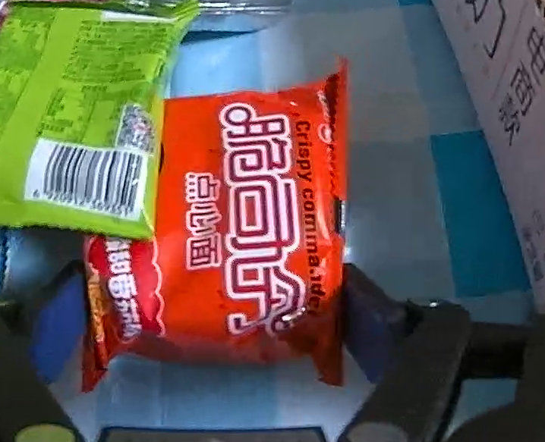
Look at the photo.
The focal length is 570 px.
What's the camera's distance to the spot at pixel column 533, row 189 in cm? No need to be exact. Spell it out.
fourteen centimetres
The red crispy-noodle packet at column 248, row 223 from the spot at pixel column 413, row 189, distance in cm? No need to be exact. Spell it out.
six centimetres
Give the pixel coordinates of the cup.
not in view
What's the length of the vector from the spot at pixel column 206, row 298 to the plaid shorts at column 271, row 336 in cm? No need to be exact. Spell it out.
plaid shorts not visible
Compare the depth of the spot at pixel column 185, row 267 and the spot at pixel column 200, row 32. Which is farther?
the spot at pixel column 200, row 32
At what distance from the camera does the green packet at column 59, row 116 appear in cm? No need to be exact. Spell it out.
fifteen centimetres
